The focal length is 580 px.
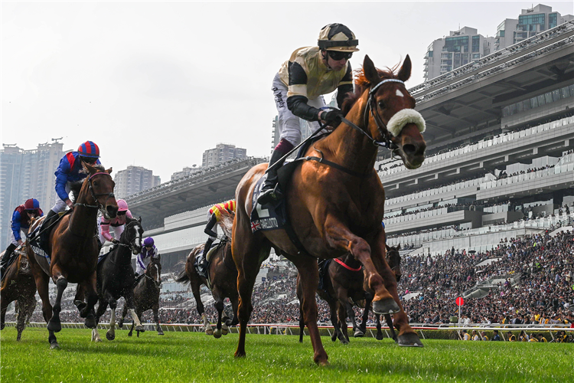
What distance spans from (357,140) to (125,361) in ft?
10.4

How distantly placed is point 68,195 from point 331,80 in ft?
17.3

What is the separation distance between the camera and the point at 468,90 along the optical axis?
165 ft

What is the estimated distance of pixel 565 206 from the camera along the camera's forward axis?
39938 mm

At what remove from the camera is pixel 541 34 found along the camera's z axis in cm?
4553

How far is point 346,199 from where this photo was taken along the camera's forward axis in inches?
212

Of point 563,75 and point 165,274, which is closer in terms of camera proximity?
point 563,75

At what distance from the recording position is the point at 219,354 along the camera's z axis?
23.6 ft

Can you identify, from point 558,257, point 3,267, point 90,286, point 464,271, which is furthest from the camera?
point 464,271

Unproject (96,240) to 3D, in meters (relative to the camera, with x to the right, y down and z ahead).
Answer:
(-3.02, 0.77, 9.26)

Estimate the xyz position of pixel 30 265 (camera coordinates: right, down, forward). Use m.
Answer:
(-4.40, 1.27, 10.02)

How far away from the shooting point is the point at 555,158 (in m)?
43.3

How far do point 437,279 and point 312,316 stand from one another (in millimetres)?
31385

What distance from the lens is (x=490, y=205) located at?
47.2 metres

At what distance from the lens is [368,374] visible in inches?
172

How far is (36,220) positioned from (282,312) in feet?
84.7

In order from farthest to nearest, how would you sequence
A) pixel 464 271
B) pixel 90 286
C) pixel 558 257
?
pixel 464 271 > pixel 558 257 > pixel 90 286

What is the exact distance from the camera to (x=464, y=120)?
188 ft

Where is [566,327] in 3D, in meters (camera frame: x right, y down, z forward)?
(8.45, 4.10, 17.61)

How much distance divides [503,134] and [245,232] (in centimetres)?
4506

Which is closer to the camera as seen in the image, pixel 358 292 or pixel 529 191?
pixel 358 292

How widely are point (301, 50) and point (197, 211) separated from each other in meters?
70.4

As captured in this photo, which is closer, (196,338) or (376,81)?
(376,81)
